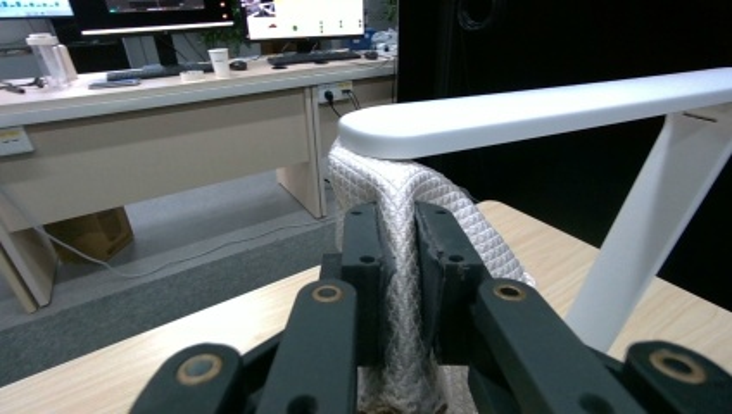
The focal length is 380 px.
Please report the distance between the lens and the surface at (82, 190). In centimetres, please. approx. 134 centimeters
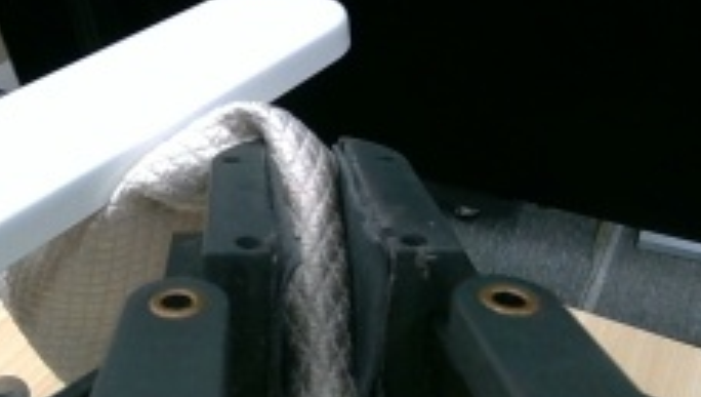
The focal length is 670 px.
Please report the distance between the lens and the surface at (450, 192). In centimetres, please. approx. 143 centimeters
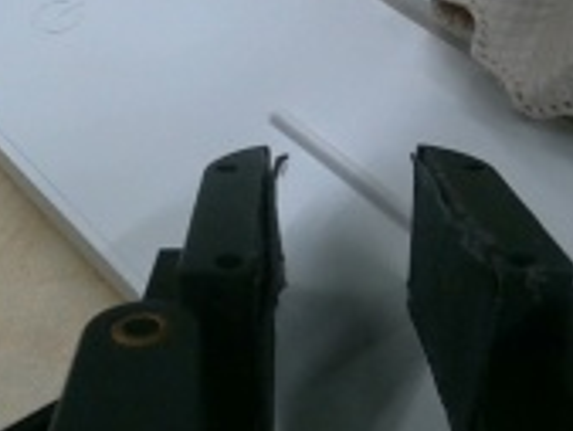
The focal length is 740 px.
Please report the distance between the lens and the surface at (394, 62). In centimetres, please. approx. 13 centimeters
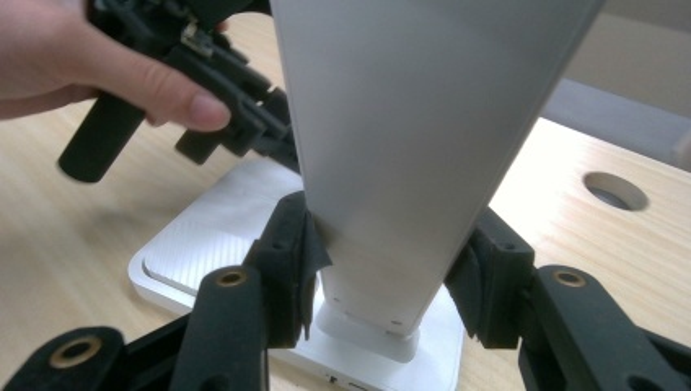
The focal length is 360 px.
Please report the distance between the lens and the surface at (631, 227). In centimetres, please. approx. 26 centimeters
